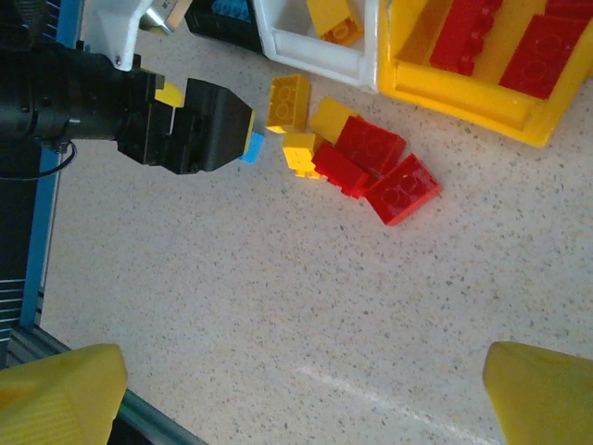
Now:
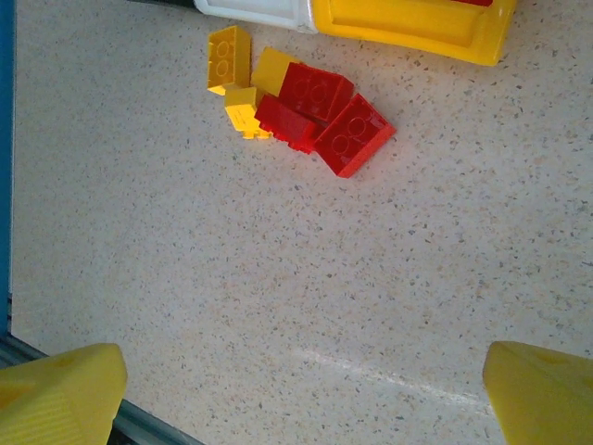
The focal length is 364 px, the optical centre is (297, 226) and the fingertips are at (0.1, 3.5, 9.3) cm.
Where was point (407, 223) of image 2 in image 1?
[445, 274]
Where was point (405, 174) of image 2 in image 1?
[447, 229]
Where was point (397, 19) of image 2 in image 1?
[457, 95]
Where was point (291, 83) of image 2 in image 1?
[348, 135]
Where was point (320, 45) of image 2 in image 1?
[376, 101]
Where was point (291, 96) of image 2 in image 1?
[347, 146]
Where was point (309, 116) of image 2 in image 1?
[363, 167]
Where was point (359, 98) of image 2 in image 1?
[413, 158]
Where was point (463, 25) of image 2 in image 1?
[519, 111]
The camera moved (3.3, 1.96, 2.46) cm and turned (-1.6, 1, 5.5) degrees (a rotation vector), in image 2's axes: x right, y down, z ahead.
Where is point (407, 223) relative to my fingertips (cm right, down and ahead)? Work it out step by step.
Match in image 1: (445, 274)
Lens distortion: small
Without the rotation = (445, 274) rotated by (1.6, -1, -5.5) degrees = (441, 249)
Disparity in x = 441 - 407 = 34 px
Pixels from centre = 441 - 297 = 144 px
Depth = (focal length * move right - pixels from centre * move ahead) / disparity = (364 * 3.3 - 144 * 2.46) / 34 = (1201.2 - 354.24) / 34 = 846.96 / 34 = 24.9 cm
Right of the camera = (x - centre x) * depth / focal length = (407 - 297) * 24.9 / 364 = 7.5 cm
Down from the camera = (y - centre y) * depth / focal length = (223 - 226) * 24.9 / 364 = -0.2 cm
Offset = (right, down, depth) - fingertips = (7.5, -0.2, 24.9) - (0.1, 3.5, 9.3) = (7.4, -3.7, 15.6) cm
Between the fingers? no
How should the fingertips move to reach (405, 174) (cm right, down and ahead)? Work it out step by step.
Match in image 1: (447, 229)
Lens distortion: small
Without the rotation = (447, 229) rotated by (1.6, -1, -5.5) degrees = (439, 205)
Disparity in x = 439 - 405 = 34 px
Pixels from centre = 439 - 297 = 142 px
Depth = (focal length * move right - pixels from centre * move ahead) / disparity = (364 * 3.3 - 142 * 2.46) / 34 = (1201.2 - 349.32) / 34 = 851.88 / 34 = 25.1 cm
Right of the camera = (x - centre x) * depth / focal length = (405 - 297) * 25.1 / 364 = 7.4 cm
Down from the camera = (y - centre y) * depth / focal length = (174 - 226) * 25.1 / 364 = -3.6 cm
Offset = (right, down, depth) - fingertips = (7.4, -3.6, 25.1) - (0.1, 3.5, 9.3) = (7.3, -7.1, 15.8) cm
Between the fingers? no
